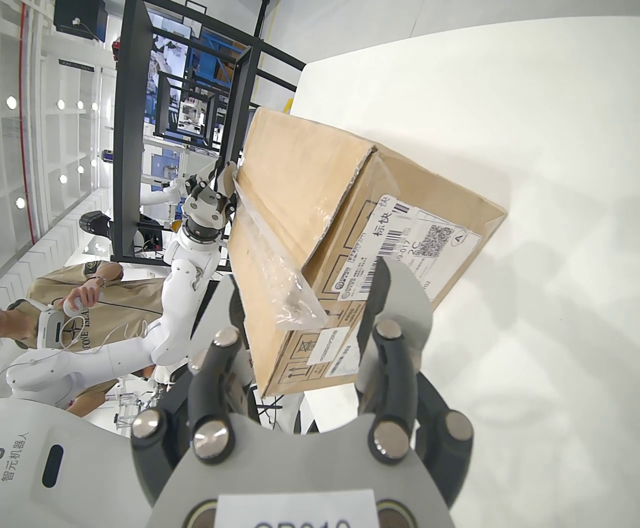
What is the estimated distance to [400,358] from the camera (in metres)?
0.07

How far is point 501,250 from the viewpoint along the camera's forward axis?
20.1 cm

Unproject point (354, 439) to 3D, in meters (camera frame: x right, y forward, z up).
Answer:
(0.009, 0.056, -0.042)

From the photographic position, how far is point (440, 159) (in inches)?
10.18

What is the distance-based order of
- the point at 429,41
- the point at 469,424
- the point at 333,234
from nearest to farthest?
the point at 469,424
the point at 333,234
the point at 429,41

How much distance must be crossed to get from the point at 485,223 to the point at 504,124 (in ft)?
0.32

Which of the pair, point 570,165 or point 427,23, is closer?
point 570,165

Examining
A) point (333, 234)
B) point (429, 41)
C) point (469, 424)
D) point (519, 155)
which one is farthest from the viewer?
point (429, 41)

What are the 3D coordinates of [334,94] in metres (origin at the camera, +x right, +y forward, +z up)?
(0.038, 0.485, 0.350)

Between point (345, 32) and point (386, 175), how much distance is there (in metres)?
2.06

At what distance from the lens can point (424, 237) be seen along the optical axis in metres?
0.17

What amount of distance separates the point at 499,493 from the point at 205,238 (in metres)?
0.50

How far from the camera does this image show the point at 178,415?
0.225 ft

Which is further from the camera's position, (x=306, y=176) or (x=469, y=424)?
(x=306, y=176)

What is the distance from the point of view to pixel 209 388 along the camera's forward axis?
0.07 meters

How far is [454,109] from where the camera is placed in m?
0.25

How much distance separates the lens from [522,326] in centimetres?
18.4

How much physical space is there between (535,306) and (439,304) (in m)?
0.09

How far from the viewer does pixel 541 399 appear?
0.17 meters

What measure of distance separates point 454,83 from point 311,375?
1.137ft

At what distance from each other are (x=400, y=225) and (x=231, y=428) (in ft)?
0.47

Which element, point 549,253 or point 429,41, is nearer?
point 549,253

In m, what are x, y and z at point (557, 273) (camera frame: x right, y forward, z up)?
(0.178, 0.166, -0.008)
